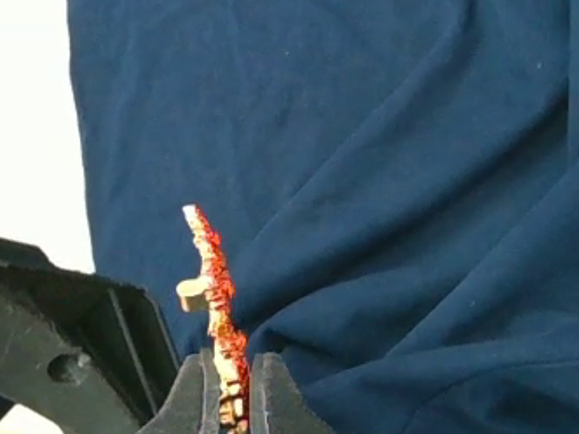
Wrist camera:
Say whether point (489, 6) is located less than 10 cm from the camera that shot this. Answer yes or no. no
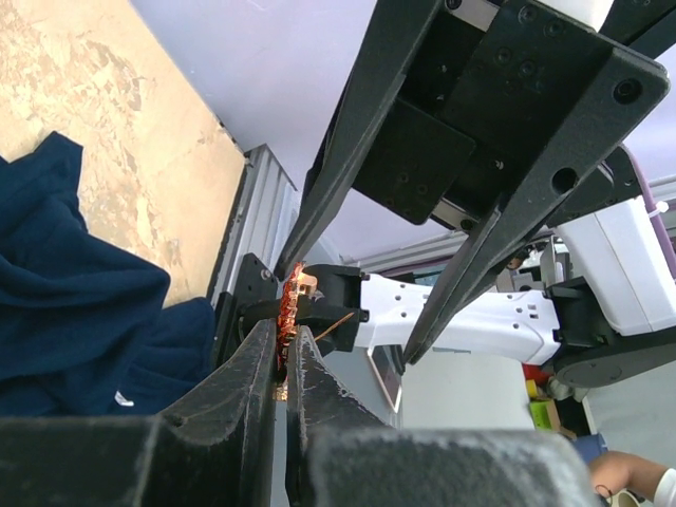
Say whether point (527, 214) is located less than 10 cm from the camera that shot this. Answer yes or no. no
